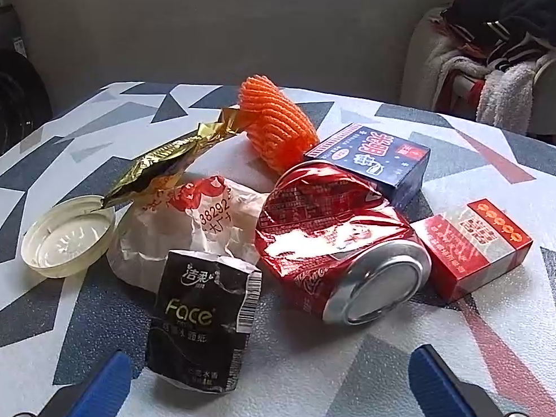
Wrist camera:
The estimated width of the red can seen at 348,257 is 10 centimeters.
